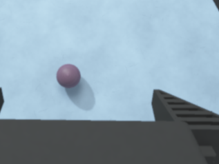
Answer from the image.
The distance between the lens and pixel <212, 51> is 43.3 cm.
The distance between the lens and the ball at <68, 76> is 36.4 cm.
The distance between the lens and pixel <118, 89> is 41.2 cm.
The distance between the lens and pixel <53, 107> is 39.9 cm.
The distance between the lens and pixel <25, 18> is 39.9 cm.
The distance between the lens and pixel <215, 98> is 43.0 cm.
